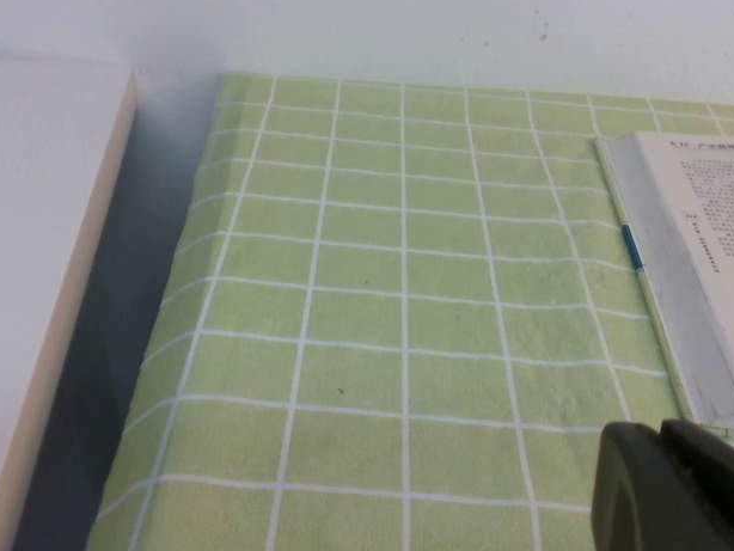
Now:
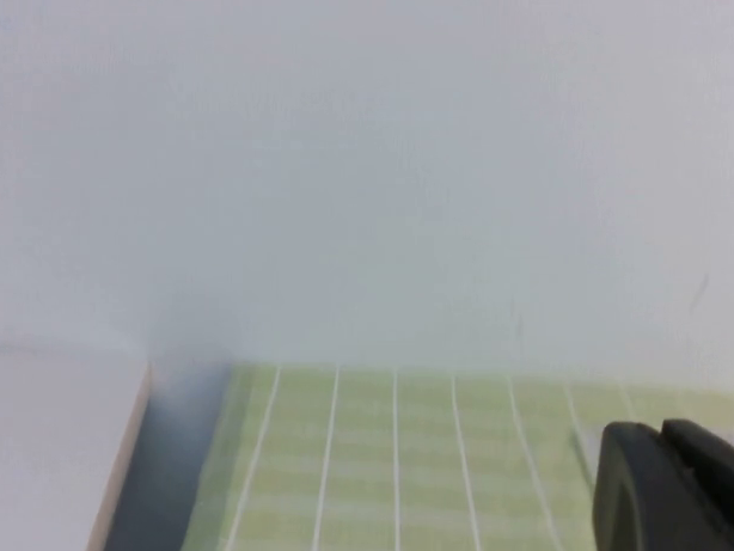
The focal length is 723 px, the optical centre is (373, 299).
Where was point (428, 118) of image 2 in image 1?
out of view
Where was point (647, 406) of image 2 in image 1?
[674, 116]
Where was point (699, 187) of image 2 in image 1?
out of view
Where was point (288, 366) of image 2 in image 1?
[285, 75]
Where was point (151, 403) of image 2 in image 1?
[138, 113]
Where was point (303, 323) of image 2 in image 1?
[299, 23]
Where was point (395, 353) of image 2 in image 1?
[402, 60]
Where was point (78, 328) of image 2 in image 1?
[49, 29]
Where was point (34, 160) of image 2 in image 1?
out of view
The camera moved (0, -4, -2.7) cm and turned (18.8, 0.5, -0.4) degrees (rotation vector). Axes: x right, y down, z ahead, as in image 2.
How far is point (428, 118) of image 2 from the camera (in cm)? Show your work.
Same point in image 1: out of view, so can't triangulate
Estimated depth ≈ 52.4 cm
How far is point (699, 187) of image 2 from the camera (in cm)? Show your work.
Same point in image 1: out of view, so can't triangulate
Estimated depth ≈ 56.0 cm
